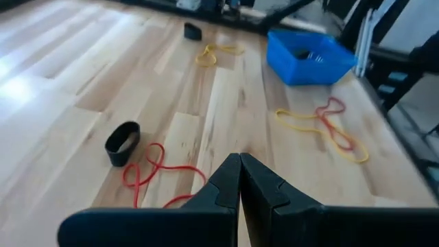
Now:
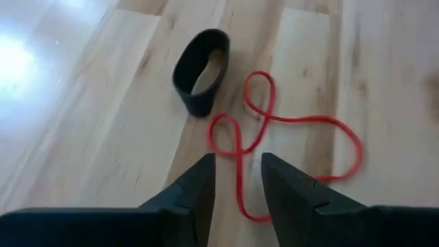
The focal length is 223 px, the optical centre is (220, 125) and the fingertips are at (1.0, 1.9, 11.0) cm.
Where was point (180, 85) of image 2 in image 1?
[109, 148]
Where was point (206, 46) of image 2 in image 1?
[127, 129]
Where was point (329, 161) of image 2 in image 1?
[190, 188]
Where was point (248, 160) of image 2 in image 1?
[142, 188]
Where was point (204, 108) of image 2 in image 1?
[122, 161]
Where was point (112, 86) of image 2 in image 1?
[65, 149]
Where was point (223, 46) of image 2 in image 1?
[136, 130]
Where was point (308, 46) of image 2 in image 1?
[185, 131]
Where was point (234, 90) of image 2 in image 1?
[141, 154]
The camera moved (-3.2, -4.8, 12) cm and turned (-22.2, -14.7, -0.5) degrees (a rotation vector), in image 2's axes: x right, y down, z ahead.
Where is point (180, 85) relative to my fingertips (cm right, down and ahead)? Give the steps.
Same point in image 1: (109, 148)
Lens distortion: small, but there's too little parallax to triangulate reliably
Depth by eye ≈ 12.7 cm
Right of the camera = (x − centre x) × depth ÷ focal length = (180 − 220) × 12.7 ÷ 223 = -2.3 cm
Down from the camera = (y − centre y) × depth ÷ focal length = (85 − 125) × 12.7 ÷ 223 = -2.3 cm
From the fingertips = (right, down, depth) − fingertips = (-2.3, -2.3, 12.7) − (1.0, 1.9, 11.0) = (-3.3, -4.2, 1.7) cm
Would the fingertips close on that exact spot? no
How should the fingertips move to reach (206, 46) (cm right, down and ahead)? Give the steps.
Same point in image 1: (127, 129)
Lens distortion: small, but there's too little parallax to triangulate reliably
Depth by eye ≈ 14.0 cm
Right of the camera = (x − centre x) × depth ÷ focal length = (206 − 220) × 14.0 ÷ 223 = -0.9 cm
Down from the camera = (y − centre y) × depth ÷ focal length = (46 − 125) × 14.0 ÷ 223 = -5.0 cm
From the fingertips = (right, down, depth) − fingertips = (-0.9, -5.0, 14.0) − (1.0, 1.9, 11.0) = (-1.9, -6.9, 3.0) cm
Would the fingertips close on that exact spot? no
